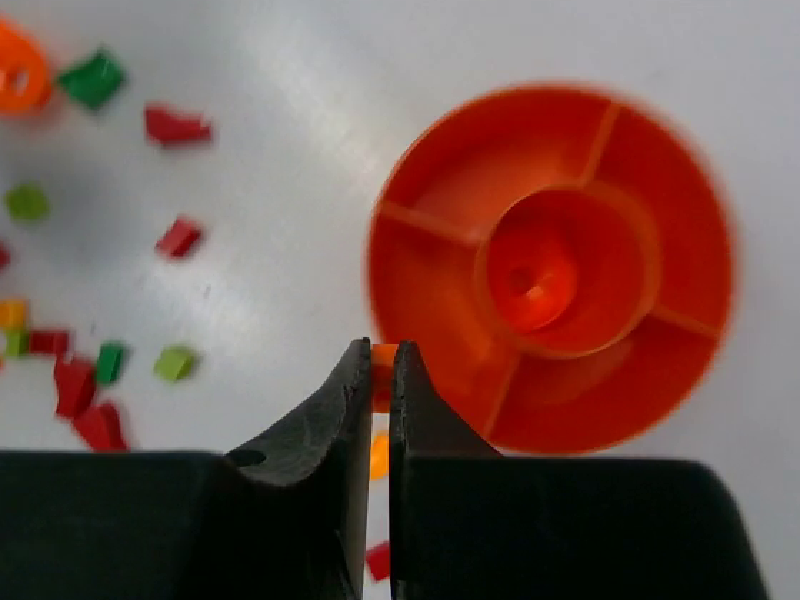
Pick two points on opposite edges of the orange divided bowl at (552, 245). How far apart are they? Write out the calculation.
Real size: about 14.7 cm
Edge pixels: (424, 133), (688, 393)
Size in pixels = sqrt((688 - 424)^2 + (393 - 133)^2) = 371 px
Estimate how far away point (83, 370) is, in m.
0.31
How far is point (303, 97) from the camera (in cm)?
31.7
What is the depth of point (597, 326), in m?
0.22
